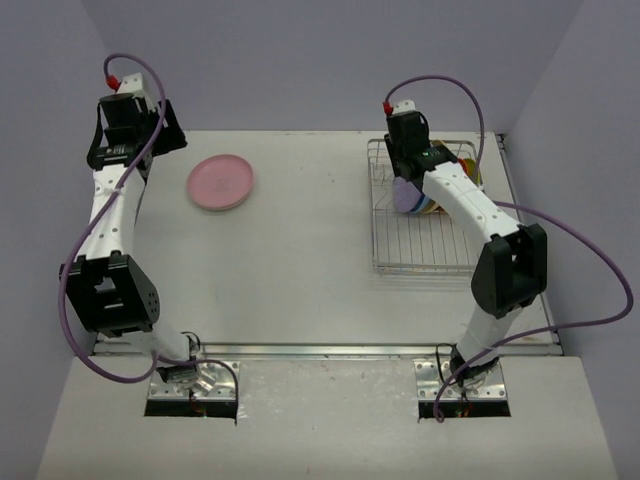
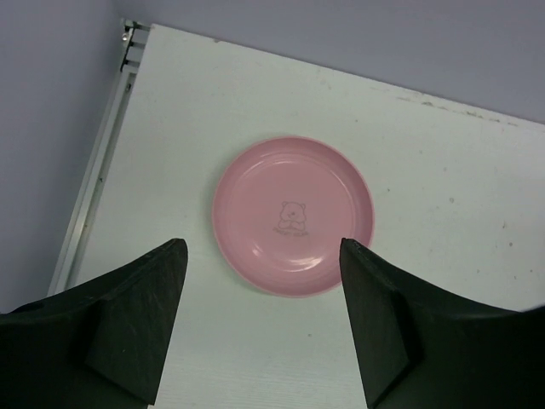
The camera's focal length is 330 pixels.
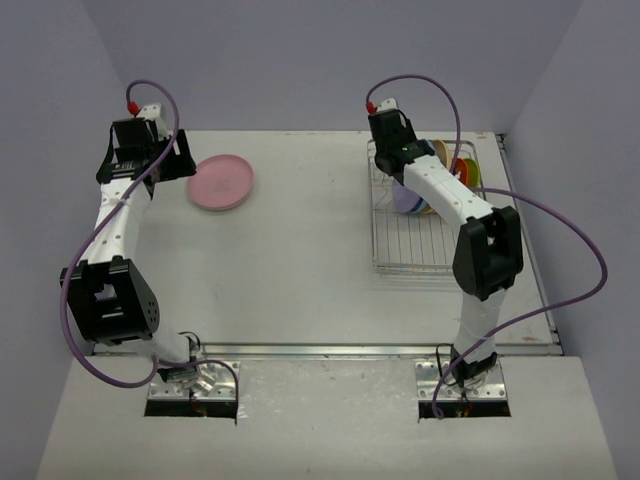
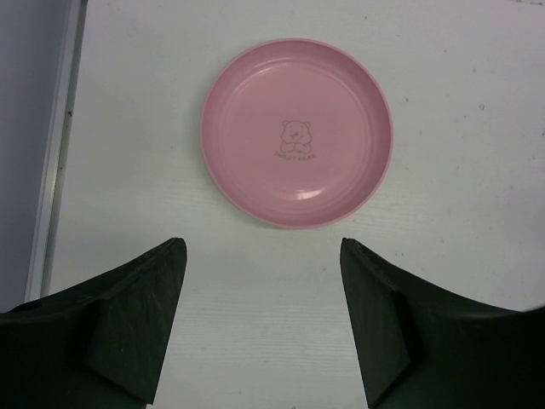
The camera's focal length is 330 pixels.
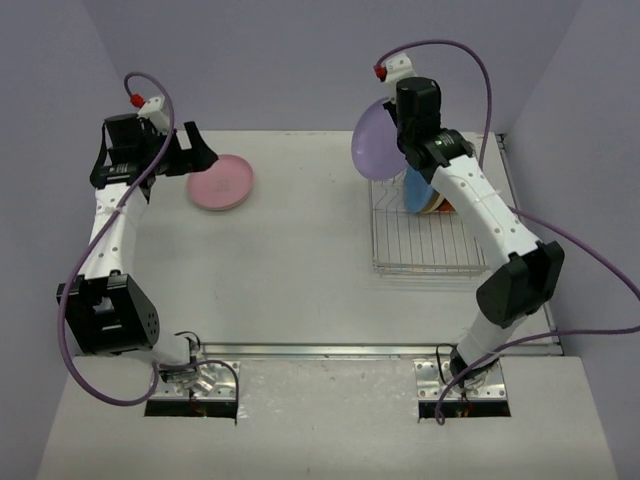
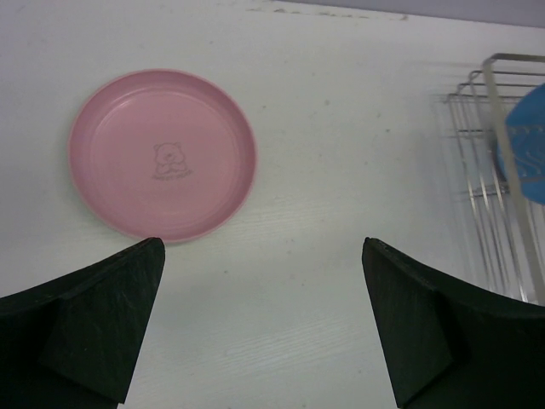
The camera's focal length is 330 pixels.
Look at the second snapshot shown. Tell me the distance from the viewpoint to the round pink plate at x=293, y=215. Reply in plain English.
Roughly 42.5 cm.
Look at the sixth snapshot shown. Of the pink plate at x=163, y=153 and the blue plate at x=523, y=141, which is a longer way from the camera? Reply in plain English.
Farther: the blue plate
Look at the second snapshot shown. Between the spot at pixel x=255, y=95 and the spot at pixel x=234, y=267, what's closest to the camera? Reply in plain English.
The spot at pixel x=234, y=267 is nearer the lens.
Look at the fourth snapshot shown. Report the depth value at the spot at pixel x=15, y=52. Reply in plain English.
Depth: 31.2 cm.
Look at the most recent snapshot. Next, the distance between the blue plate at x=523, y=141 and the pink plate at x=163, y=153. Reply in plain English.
Roughly 55.1 cm.
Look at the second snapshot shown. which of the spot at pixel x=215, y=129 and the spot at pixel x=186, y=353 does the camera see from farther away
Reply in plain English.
That's the spot at pixel x=215, y=129.
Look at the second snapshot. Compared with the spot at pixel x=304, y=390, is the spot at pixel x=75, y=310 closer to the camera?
Yes.
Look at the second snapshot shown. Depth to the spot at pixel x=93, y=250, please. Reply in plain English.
38.8 cm, roughly.
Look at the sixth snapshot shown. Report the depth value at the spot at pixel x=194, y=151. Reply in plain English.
I'd estimate 39.8 cm.
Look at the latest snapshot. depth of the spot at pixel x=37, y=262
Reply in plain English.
It's about 33.4 cm away.
